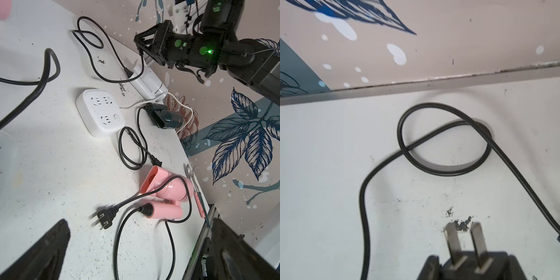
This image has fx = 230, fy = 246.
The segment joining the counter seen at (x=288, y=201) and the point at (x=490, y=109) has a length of 23.3 cm.
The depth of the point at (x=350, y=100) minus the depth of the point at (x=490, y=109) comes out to 6.7 cm.
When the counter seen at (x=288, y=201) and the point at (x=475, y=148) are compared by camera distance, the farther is the counter seen at (x=288, y=201).
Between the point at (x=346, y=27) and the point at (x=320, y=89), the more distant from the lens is the point at (x=320, y=89).
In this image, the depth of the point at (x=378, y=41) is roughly 26.4 cm.
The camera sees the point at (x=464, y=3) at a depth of 20.8 cm.
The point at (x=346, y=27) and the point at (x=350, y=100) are 7.8 cm apart.
